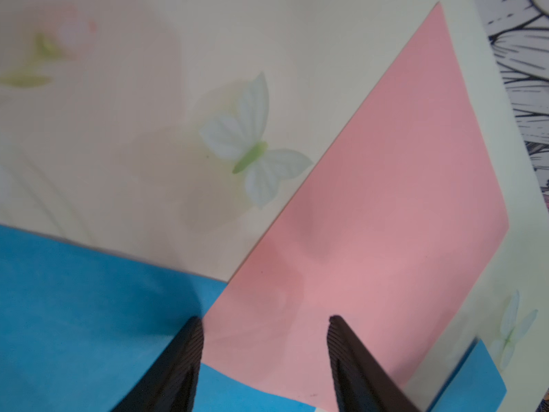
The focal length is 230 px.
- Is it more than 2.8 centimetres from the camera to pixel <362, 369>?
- Yes.
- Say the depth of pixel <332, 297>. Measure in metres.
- About 0.130 metres.
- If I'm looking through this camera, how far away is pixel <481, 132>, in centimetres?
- About 16.0 centimetres.
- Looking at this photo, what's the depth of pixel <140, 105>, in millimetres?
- About 71 millimetres.
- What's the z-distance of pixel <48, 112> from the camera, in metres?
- About 0.062 metres.
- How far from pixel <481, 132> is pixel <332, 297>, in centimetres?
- About 14.8 centimetres.
